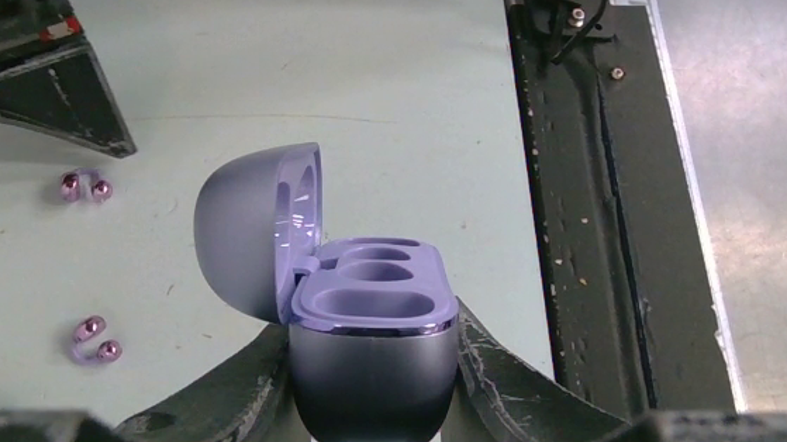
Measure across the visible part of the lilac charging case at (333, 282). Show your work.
Real span ≈ 5.3 cm
Edges: (247, 156), (436, 433)
Span in the image = √((436 - 247)² + (433 - 156)²) = 335 px
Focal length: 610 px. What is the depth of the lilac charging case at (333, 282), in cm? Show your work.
Depth = focal length × real span / span in the image = 610 × 5.3 / 335 = 9.7 cm
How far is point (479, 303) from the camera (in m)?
0.401
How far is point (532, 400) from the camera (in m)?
0.084
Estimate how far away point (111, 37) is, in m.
0.421
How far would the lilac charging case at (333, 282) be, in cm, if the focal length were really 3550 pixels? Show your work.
Depth = focal length × real span / span in the image = 3550 × 5.3 / 335 = 56.2 cm
